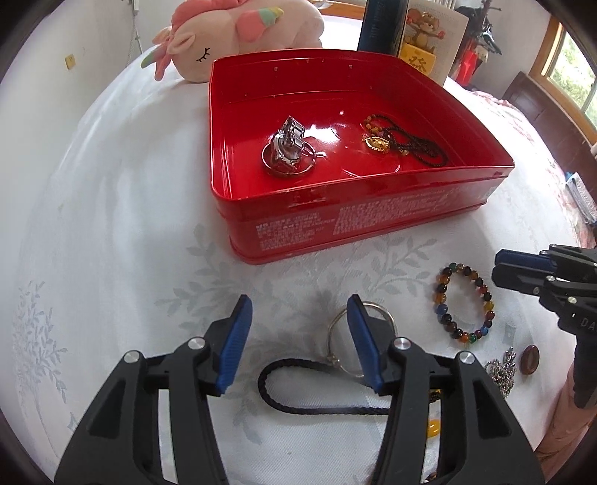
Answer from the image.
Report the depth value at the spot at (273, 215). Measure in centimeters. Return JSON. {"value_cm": 10.5}
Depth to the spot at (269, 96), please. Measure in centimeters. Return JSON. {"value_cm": 25.0}
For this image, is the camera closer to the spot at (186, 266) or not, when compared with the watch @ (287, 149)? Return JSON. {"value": true}
